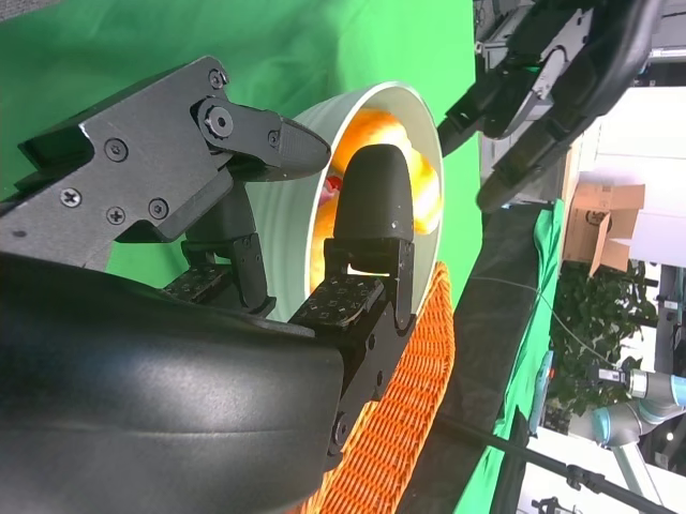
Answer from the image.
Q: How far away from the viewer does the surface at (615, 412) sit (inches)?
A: Looks like 54.7 in.
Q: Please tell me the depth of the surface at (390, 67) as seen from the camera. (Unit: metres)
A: Roughly 0.433 m.
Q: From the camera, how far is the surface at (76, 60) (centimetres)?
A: Looks like 19.5 cm.
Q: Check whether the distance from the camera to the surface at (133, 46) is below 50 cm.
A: yep
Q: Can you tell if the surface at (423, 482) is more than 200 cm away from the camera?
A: nope
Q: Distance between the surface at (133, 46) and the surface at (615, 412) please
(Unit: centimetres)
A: 167.7 cm
